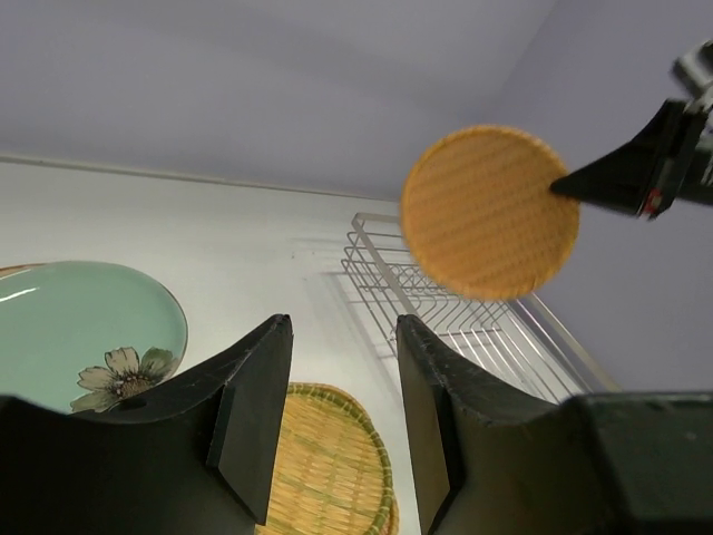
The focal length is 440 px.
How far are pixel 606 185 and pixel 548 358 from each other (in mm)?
529

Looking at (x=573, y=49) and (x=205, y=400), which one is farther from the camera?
(x=573, y=49)

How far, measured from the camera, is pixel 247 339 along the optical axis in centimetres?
11.5

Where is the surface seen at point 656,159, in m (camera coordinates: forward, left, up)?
(0.368, -0.254, 0.097)

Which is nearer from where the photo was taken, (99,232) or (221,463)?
(221,463)

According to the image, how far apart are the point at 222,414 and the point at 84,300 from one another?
1.504ft

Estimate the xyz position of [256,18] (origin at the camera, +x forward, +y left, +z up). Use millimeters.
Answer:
(639, 152, 378)

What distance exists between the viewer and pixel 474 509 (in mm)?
63

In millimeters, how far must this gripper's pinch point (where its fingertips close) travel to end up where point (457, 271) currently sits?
287

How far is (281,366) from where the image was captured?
131 millimetres

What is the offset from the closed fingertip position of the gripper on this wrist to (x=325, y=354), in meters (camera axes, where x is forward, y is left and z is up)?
(0.430, 0.039, -0.091)

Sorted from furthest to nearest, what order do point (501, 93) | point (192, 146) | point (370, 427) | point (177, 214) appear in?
point (501, 93)
point (192, 146)
point (177, 214)
point (370, 427)

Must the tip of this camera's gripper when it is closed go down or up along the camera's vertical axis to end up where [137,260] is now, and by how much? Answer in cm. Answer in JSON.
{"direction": "up", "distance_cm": 3.3}

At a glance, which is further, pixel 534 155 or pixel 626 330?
pixel 626 330

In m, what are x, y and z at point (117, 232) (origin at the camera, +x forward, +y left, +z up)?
(0.572, 0.320, 0.055)

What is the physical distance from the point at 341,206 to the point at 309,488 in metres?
0.606

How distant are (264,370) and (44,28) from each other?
648 mm

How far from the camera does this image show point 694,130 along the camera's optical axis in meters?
0.351

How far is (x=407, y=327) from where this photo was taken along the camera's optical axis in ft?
0.423

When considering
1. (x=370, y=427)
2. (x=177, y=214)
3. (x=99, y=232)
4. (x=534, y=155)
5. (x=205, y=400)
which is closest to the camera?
(x=205, y=400)

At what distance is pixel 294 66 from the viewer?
28.32 inches

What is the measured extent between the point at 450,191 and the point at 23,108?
581 mm

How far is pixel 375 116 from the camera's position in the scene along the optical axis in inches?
34.23

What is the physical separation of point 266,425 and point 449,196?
1.192 feet

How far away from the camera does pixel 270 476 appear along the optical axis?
116 mm

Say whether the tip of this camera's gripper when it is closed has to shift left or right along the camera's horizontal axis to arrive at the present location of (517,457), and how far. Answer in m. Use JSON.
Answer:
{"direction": "right", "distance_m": 0.023}

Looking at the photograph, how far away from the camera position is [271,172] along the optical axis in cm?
84.4
